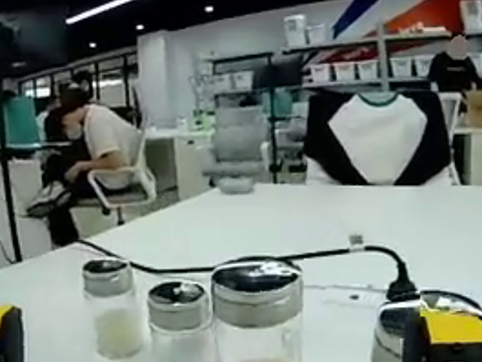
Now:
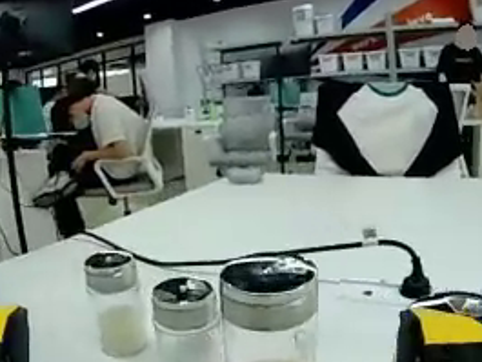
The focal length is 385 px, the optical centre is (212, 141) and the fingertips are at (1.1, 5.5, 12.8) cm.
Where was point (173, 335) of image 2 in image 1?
[168, 335]
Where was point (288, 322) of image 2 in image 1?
[273, 320]
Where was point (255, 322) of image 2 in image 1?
[243, 320]
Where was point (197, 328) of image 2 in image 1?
[190, 328]
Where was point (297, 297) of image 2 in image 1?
[281, 296]
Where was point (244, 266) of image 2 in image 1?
[234, 269]
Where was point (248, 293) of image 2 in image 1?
[237, 293]
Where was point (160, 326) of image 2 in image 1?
[156, 327]
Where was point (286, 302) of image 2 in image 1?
[271, 301]
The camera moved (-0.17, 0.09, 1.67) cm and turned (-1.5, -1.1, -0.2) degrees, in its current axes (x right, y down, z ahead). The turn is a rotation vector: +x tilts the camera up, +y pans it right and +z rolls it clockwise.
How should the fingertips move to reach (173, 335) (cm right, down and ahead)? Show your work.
Match in image 1: (168, 335)
Lens distortion: too large to triangulate
Estimated depth ~ 23.0 cm
Right of the camera ~ -2.6 cm
Down from the camera ~ 12.8 cm
Offset = (right, down, depth) - fingertips = (-2.6, 12.8, 23.0) - (1.1, 5.5, 12.8) = (-3.7, 7.3, 10.2) cm
Between the fingers? no
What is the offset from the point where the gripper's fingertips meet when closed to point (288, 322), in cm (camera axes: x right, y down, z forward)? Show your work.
Match in image 1: (273, 320)
Lens distortion: too large to triangulate
Estimated depth ~ 17.1 cm
Right of the camera ~ 3.7 cm
Down from the camera ~ 8.9 cm
Offset = (right, down, depth) - fingertips = (3.7, 8.9, 17.1) - (1.1, 5.5, 12.8) = (2.6, 3.4, 4.3) cm
Between the fingers? no
